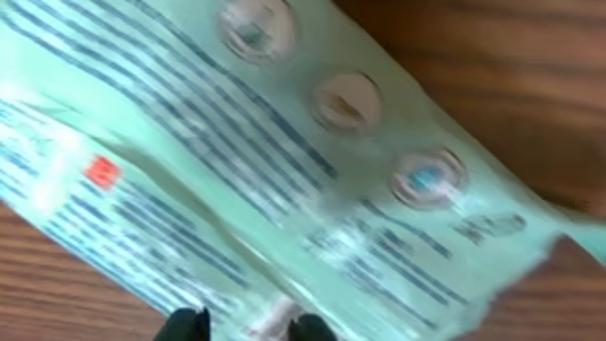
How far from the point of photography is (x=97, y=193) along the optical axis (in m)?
0.117

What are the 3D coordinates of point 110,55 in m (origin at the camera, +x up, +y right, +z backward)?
(0.020, -0.033, -0.105)

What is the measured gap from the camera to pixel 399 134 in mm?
113

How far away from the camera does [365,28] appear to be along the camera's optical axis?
121mm

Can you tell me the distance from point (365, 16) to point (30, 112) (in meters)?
0.064

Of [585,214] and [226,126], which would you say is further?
[585,214]

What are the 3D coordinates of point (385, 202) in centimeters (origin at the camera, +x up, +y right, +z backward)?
(-0.6, 1.5, -11.8)

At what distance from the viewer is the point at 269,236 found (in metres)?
0.121

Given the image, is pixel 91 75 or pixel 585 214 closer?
pixel 91 75

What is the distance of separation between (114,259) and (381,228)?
0.052 meters

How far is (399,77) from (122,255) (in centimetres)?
6.2

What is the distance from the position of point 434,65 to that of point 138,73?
2.21 inches

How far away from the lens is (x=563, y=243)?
0.458ft

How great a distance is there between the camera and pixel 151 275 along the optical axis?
125 millimetres

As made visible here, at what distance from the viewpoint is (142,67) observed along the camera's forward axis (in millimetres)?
106

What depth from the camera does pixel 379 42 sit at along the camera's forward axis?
122 mm

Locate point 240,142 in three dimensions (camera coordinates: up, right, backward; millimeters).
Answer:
(5, -11, -113)

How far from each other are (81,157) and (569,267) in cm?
10.3

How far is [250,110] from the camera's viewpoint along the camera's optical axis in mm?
110
